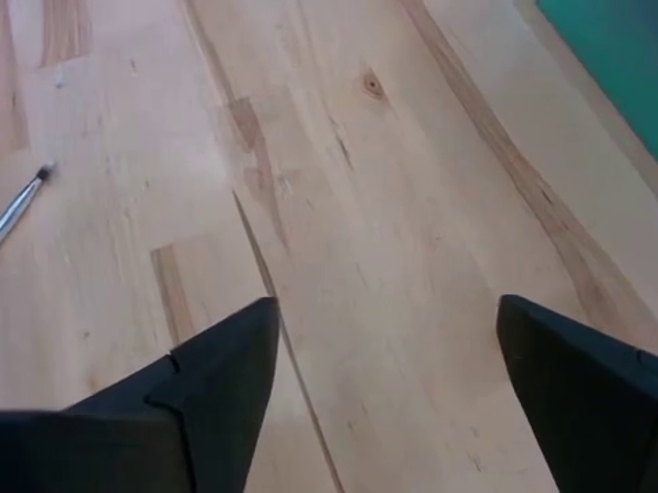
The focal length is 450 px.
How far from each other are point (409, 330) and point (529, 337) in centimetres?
9.3

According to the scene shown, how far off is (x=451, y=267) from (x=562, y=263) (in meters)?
0.047

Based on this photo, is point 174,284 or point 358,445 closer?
point 358,445

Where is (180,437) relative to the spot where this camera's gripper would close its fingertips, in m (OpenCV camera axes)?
(-0.036, 0.007, -0.050)

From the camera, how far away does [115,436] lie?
0.045 meters

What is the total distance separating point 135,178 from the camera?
0.219m

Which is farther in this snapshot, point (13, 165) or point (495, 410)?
point (13, 165)

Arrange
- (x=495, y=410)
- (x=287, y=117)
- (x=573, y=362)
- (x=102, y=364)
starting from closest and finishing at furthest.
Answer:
(x=573, y=362) → (x=495, y=410) → (x=102, y=364) → (x=287, y=117)

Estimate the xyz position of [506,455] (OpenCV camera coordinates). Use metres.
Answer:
(0.066, 0.077, 0.161)

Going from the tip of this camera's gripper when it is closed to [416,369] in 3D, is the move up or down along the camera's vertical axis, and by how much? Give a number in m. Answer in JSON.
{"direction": "down", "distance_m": 0.031}

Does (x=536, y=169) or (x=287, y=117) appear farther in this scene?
(x=287, y=117)

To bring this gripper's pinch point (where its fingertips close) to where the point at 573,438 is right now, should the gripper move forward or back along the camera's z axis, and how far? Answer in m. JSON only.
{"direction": "back", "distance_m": 0.032}

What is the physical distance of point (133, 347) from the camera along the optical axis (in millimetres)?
190

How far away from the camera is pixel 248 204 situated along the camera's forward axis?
208 mm

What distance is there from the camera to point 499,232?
192 mm

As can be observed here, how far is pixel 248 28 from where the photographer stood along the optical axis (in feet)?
0.809

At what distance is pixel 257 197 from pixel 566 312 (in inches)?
5.64

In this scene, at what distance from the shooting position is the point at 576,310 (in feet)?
0.579

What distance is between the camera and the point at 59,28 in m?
0.259

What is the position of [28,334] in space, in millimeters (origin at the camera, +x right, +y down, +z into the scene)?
(-127, 38, 196)

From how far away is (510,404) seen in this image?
0.167 m

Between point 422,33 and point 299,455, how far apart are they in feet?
0.699

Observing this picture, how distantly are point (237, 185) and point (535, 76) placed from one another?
159mm

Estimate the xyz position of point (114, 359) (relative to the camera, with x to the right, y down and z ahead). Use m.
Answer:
(-0.088, 0.047, 0.189)

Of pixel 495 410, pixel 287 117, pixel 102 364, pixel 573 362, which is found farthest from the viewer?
pixel 287 117

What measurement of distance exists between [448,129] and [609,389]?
0.547 ft

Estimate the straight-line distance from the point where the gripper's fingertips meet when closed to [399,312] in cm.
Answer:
7.7
